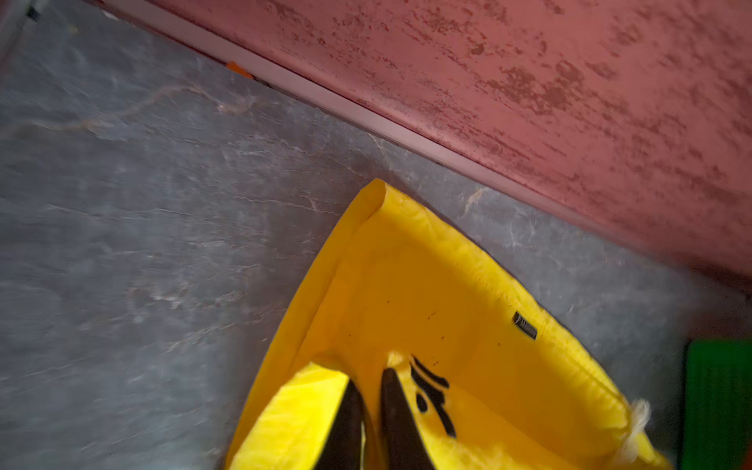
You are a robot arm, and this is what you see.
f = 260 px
What's the camera's distance to the yellow leg hem located at (447, 293)? I need it in cm. Return JSON. Answer: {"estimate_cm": 28.2}
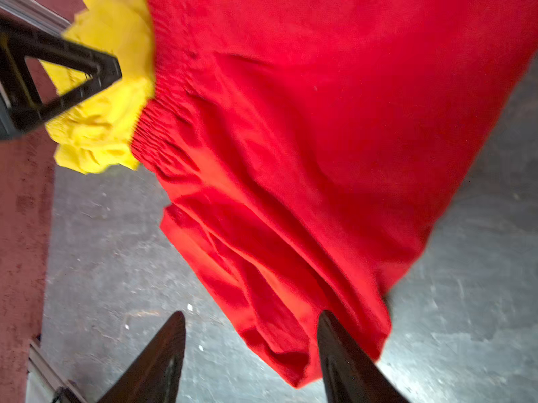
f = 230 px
What's the camera's distance to the folded hem located at (281, 348)? I need it in cm. Return JSON. Answer: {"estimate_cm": 18.0}
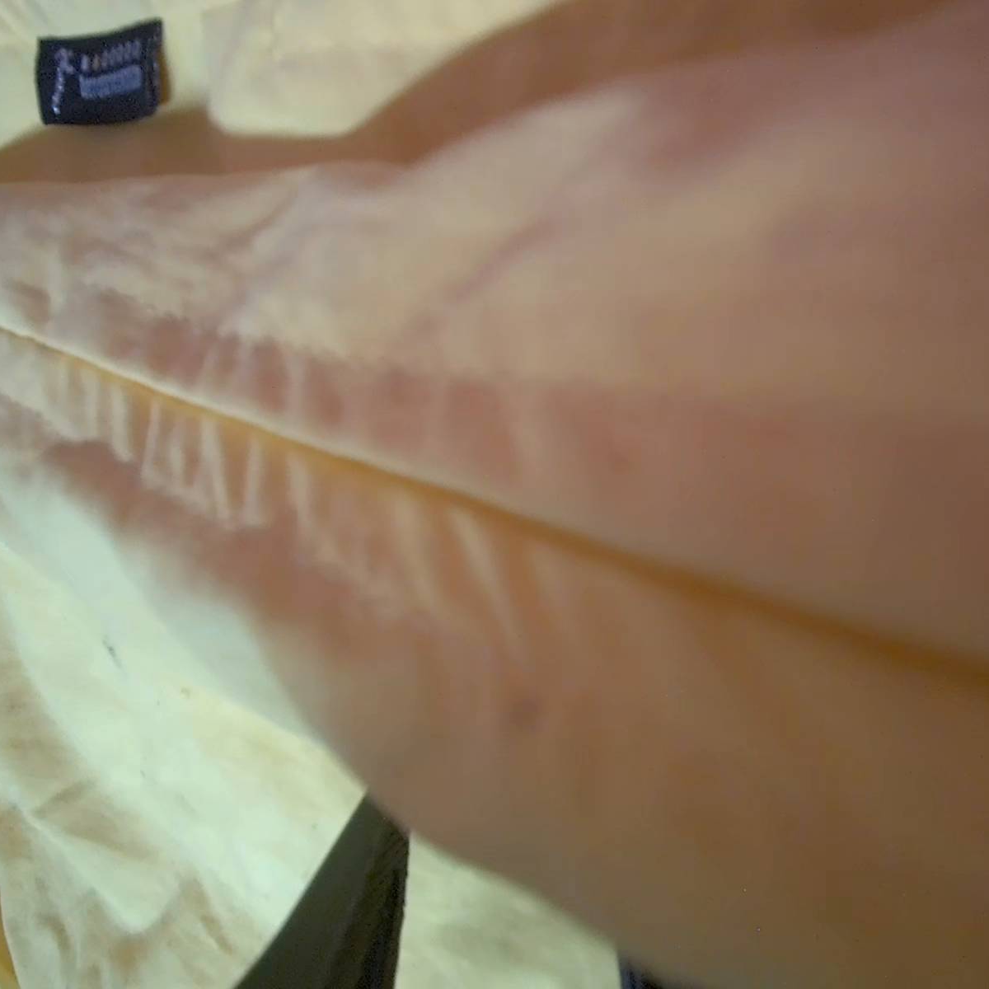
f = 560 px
What's the camera's distance to the black label located at (100, 72)? I need it in cm. Return JSON. Answer: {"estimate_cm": 11.2}
